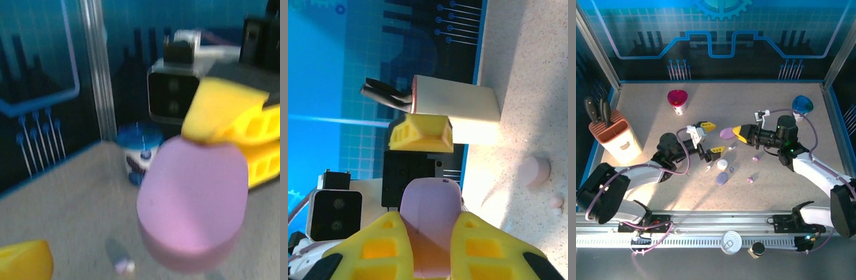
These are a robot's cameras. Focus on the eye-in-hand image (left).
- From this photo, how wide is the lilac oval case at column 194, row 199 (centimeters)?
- Looks like 3.8 centimeters.
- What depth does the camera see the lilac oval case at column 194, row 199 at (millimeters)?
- The camera is 100 millimeters from the lilac oval case at column 194, row 199.
